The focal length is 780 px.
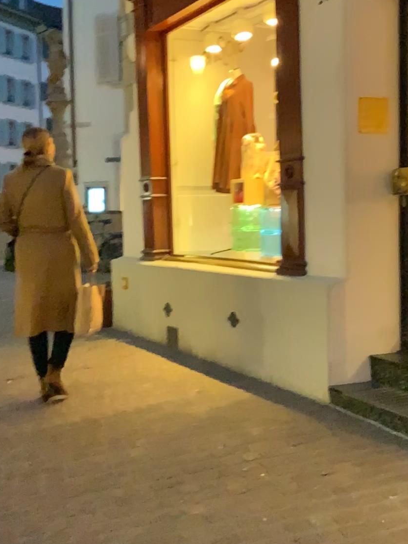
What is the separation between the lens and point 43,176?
475 centimetres

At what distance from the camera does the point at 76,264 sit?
4.78 meters

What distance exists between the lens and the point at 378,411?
411cm

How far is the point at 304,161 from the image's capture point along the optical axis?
483 cm

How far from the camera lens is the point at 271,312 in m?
4.97

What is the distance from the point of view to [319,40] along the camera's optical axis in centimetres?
461

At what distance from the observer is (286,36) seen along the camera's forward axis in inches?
195

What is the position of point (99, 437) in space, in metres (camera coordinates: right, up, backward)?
(-0.54, -0.85, -4.02)

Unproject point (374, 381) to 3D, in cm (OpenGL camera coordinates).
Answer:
(93, -60, -433)

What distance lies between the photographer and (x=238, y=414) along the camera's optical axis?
433cm

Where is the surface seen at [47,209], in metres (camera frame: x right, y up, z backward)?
(-0.95, 0.38, -4.69)

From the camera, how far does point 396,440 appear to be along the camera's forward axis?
12.2 feet
